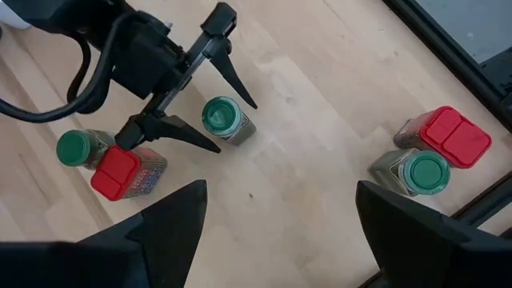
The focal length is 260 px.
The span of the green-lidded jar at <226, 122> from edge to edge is 4.1 centimeters.
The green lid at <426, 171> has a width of 4.3 centimeters.
